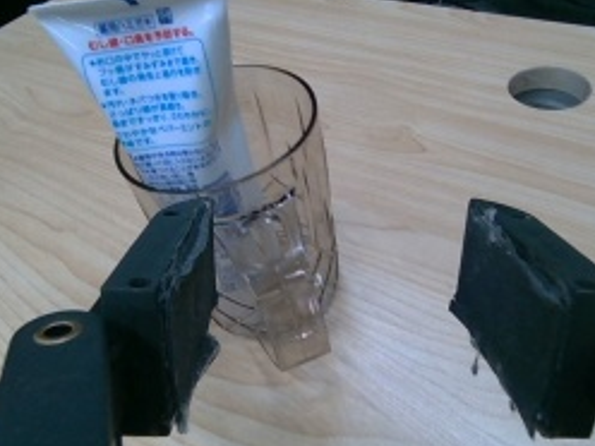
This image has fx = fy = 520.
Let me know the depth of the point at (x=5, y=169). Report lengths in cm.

38

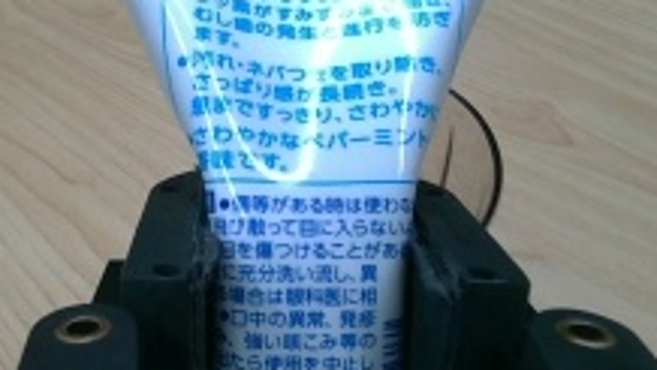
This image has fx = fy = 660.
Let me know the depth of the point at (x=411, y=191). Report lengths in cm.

9

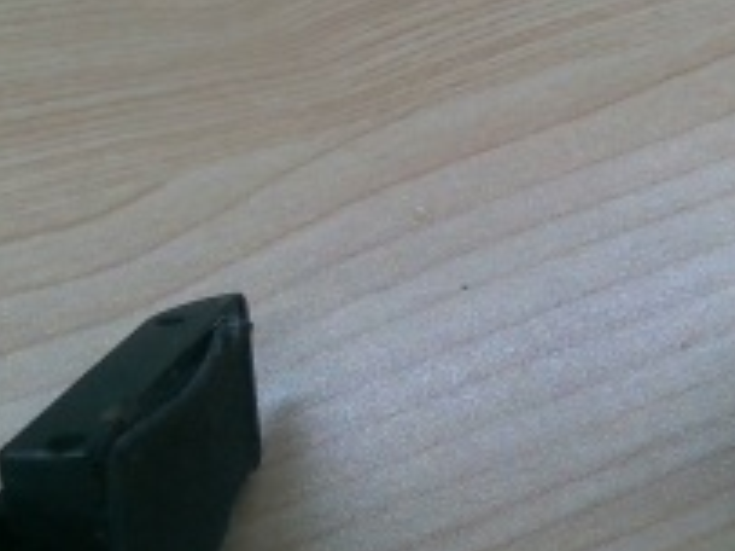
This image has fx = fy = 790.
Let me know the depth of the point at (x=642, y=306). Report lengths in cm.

12

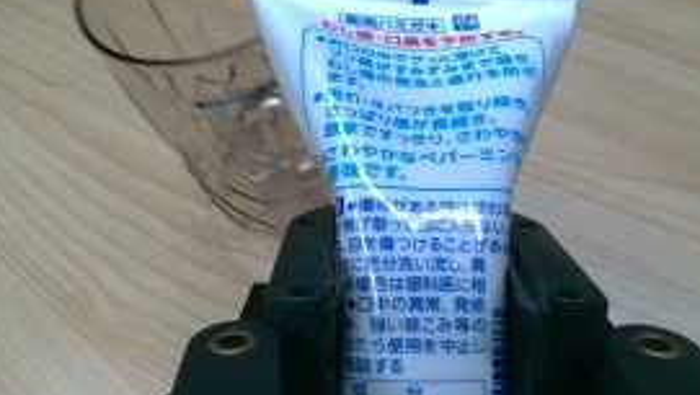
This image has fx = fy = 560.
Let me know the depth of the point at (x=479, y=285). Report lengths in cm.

8

